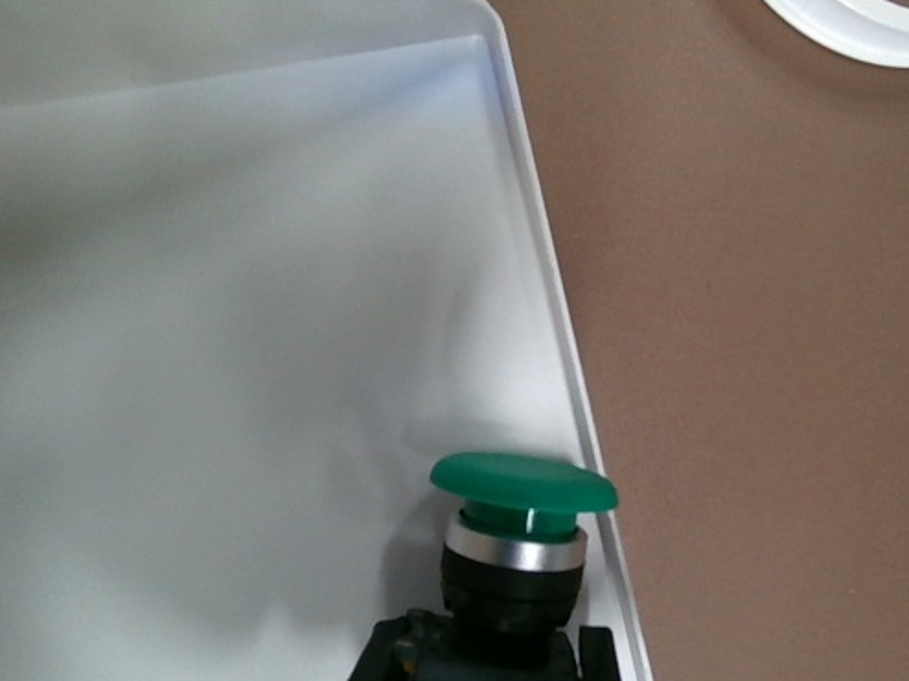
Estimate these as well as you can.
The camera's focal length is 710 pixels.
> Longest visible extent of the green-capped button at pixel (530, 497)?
36 millimeters
